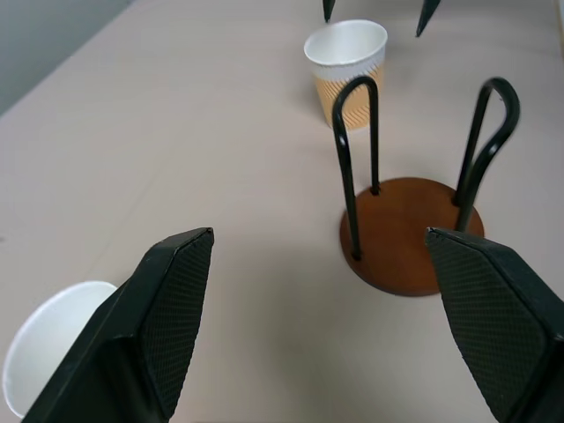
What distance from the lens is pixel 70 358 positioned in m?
0.057

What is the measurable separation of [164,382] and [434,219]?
23.9cm

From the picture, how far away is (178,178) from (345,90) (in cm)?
23.3

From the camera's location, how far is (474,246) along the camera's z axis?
80mm

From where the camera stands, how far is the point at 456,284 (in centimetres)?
8.8

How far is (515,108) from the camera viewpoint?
0.508 feet

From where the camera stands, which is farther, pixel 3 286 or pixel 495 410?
pixel 3 286

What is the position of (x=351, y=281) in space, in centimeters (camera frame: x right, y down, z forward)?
(5.1, 5.1, 25.5)

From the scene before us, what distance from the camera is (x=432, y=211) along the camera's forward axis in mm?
265

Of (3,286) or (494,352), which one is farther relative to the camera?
(3,286)

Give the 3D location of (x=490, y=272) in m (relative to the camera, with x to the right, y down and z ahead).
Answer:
(0.043, 0.013, 0.072)

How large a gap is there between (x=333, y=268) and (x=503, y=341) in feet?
0.647

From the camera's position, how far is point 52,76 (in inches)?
25.46

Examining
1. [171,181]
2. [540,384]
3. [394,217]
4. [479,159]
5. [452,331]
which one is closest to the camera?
[540,384]

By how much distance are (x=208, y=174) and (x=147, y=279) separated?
30.7 cm

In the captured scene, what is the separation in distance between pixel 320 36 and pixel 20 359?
0.345 meters

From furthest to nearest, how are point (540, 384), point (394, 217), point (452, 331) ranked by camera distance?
point (394, 217)
point (452, 331)
point (540, 384)

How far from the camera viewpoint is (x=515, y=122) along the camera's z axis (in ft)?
0.496

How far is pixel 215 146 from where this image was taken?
1.277 feet

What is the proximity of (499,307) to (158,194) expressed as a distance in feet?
1.143

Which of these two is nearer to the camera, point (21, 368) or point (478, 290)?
point (478, 290)

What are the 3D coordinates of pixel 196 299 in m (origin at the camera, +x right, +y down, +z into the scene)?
(-0.022, 0.022, 0.088)

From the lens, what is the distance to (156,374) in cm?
6.4
